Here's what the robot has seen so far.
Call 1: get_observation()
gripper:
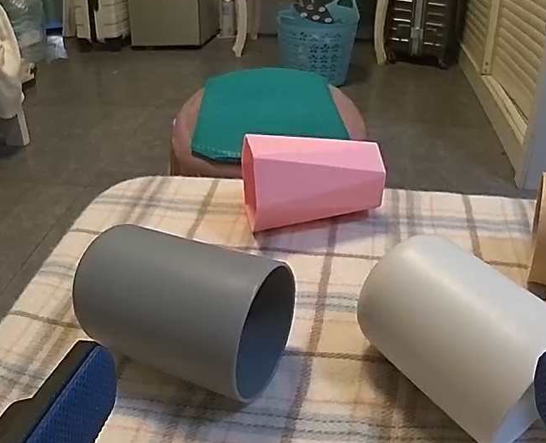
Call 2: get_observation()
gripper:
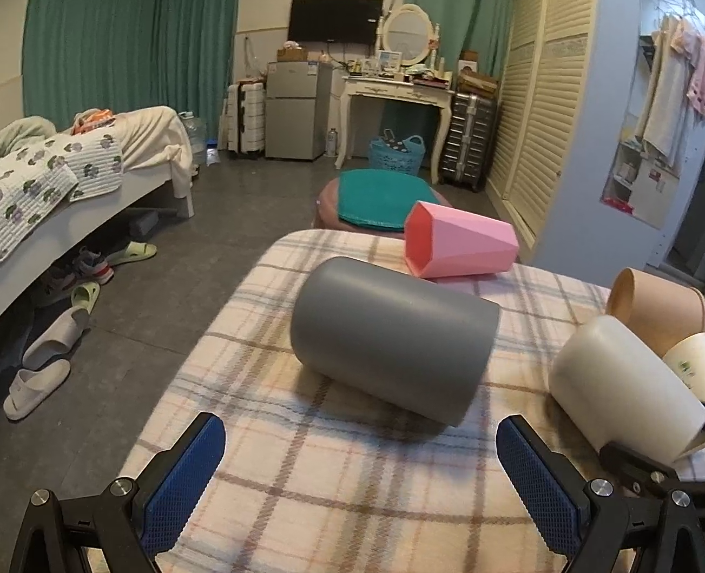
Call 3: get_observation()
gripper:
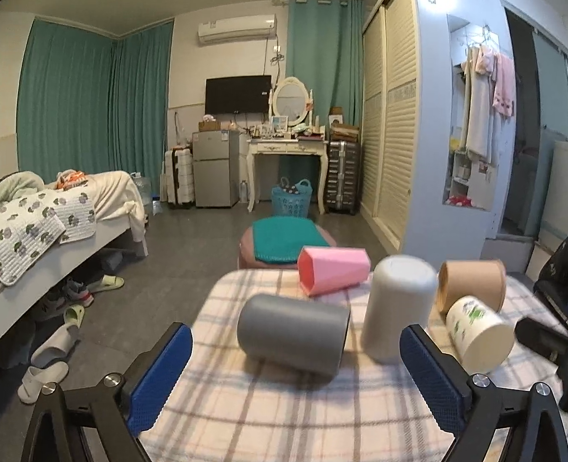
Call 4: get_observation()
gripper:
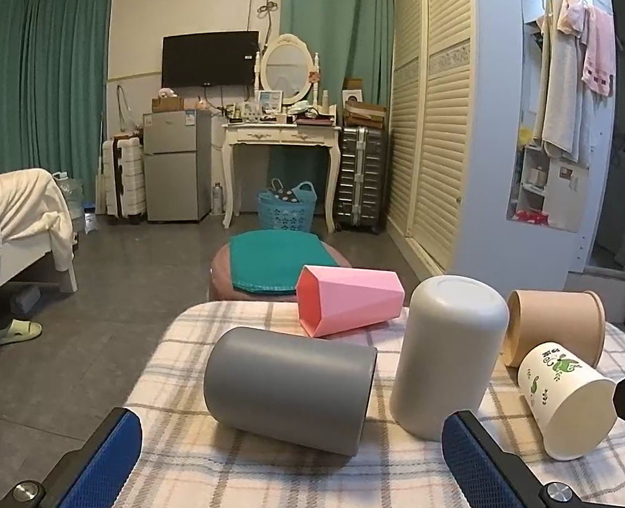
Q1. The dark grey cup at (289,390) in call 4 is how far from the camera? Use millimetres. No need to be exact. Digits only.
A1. 201

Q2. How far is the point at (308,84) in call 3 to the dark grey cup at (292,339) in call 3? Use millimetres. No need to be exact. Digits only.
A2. 2805

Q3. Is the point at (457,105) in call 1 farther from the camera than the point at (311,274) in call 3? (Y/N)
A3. Y

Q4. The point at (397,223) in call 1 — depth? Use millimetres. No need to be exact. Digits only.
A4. 377

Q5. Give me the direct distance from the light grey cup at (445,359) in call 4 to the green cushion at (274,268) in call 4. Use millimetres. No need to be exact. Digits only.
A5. 443

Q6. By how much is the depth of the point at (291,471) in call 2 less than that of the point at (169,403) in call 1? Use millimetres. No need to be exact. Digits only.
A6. 105

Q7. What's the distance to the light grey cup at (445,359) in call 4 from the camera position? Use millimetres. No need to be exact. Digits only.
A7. 216

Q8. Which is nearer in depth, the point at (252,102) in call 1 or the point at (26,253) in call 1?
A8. point at (252,102) in call 1

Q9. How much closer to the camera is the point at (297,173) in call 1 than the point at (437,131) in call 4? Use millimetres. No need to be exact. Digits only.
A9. 1353

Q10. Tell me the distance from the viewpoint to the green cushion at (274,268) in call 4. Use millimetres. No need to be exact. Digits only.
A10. 632

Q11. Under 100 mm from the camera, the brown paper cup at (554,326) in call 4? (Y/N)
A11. N

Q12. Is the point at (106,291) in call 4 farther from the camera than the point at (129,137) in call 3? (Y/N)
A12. N

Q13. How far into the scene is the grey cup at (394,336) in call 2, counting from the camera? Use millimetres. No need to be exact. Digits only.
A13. 151

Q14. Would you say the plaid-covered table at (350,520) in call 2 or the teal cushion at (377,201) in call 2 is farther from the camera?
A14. teal cushion

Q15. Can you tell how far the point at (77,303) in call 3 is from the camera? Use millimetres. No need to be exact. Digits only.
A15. 991

